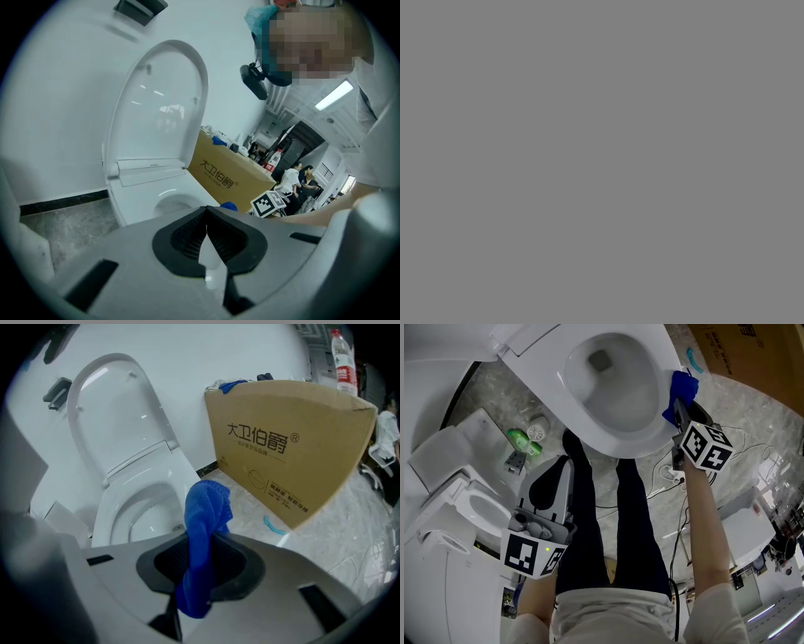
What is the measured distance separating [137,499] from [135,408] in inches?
13.91

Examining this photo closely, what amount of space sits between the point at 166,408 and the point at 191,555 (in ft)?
2.251

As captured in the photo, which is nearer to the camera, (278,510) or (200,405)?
(278,510)

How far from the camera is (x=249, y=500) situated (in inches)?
24.21

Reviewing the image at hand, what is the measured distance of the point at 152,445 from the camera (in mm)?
352

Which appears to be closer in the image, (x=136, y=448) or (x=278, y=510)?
(x=136, y=448)

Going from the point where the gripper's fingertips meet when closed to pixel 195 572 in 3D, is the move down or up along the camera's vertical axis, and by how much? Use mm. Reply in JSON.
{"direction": "down", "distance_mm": 43}

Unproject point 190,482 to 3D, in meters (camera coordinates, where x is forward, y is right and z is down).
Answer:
(0.206, -0.025, -0.005)

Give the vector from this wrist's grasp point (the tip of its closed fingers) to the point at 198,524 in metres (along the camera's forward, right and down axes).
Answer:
(-0.014, 0.003, -0.012)

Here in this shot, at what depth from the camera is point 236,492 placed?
0.689m

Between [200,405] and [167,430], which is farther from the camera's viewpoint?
[200,405]

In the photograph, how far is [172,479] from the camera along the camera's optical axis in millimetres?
241

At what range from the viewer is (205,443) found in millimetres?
716

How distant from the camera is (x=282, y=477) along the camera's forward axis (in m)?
0.348

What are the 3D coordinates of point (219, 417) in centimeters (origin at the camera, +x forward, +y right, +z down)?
(50.1, 10.9, -40.8)

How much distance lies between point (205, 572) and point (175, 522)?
1.218ft

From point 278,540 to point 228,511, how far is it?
1.868 feet

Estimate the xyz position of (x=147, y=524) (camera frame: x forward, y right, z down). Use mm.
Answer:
(356, -232, 167)

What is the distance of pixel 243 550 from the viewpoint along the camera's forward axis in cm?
6.1

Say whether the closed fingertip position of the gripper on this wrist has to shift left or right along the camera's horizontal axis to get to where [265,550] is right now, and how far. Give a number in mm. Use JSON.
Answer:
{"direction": "right", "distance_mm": 55}

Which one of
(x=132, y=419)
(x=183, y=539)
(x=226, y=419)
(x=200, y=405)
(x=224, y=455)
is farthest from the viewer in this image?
(x=224, y=455)

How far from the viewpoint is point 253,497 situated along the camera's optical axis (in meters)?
0.622

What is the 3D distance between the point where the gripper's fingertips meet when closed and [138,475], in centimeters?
30.4

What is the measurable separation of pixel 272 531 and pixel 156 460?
0.695 meters

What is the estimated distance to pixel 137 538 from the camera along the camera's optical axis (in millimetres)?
294

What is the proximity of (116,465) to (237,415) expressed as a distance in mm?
602

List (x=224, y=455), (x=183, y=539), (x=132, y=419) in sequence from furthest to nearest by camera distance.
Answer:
(x=224, y=455) → (x=132, y=419) → (x=183, y=539)
